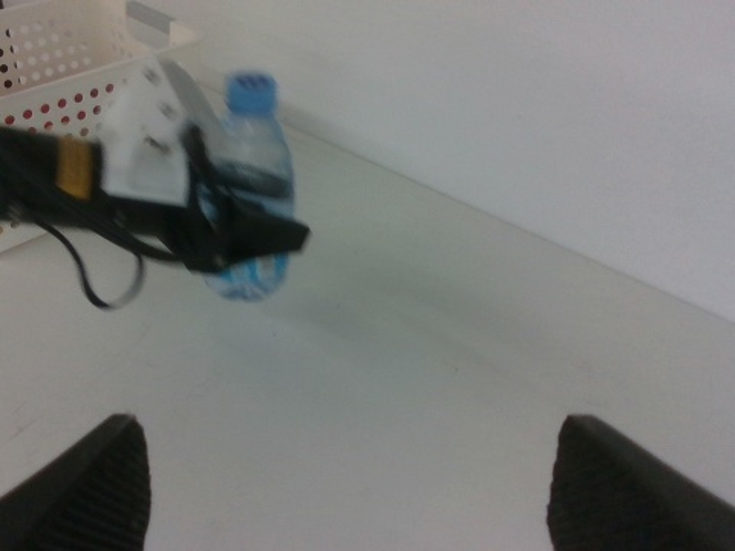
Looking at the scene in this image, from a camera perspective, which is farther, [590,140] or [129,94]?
[590,140]

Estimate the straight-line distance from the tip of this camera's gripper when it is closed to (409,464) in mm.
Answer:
368

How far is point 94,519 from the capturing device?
0.091 metres

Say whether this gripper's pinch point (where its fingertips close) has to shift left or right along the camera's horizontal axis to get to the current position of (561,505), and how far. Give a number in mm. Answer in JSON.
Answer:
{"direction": "right", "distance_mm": 34}

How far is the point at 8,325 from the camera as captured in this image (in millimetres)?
540

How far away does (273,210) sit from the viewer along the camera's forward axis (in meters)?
0.458

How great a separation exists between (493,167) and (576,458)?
0.607 m

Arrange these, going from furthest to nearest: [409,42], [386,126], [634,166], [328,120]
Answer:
1. [328,120]
2. [386,126]
3. [409,42]
4. [634,166]

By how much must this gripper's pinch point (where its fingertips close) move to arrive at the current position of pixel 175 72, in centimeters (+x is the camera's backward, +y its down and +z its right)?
(-28.1, -15.0, -11.1)

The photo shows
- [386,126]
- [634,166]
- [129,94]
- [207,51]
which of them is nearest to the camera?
[129,94]

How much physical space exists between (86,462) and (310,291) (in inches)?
20.10

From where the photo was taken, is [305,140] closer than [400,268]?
No

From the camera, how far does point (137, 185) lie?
1.284 ft

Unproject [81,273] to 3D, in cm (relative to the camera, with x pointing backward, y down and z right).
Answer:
(-59.2, -0.2, -25.0)

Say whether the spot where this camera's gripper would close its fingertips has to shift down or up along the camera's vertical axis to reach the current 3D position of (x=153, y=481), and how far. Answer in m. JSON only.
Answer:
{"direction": "down", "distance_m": 0.103}

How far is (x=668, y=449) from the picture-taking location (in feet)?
1.646

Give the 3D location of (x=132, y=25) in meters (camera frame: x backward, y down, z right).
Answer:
(-0.711, -0.261, -0.245)

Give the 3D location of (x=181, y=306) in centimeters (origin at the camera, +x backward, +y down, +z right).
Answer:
(-57.4, 2.6, -15.7)

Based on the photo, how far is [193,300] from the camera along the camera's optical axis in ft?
1.910

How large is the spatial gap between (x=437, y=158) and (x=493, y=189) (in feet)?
0.230

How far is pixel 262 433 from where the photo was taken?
18.94 inches

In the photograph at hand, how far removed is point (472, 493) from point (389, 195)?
1.172 feet

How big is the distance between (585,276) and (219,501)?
15.30 inches

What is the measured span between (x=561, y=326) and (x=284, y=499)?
0.920ft

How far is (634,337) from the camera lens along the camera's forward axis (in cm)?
59.0

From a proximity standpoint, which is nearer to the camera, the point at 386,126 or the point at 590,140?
the point at 590,140

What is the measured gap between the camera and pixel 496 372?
0.546 metres
